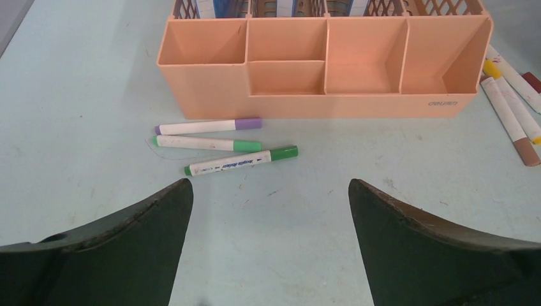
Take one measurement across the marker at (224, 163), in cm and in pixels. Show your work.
Actual size ≈ 12.2 cm
Endpoints: (184, 171), (297, 150)
Size in pixels = √((297 - 184)² + (171 - 150)²) = 115 px
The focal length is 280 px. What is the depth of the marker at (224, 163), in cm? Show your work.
Distance from the camera = focal length · actual size / size in pixels = 280 · 12.2 / 115 = 29.7 cm
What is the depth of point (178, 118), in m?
0.330
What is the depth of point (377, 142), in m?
0.310
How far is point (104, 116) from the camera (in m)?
0.333
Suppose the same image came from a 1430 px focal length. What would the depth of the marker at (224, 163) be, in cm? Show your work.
Distance from the camera = focal length · actual size / size in pixels = 1430 · 12.2 / 115 = 151.7 cm
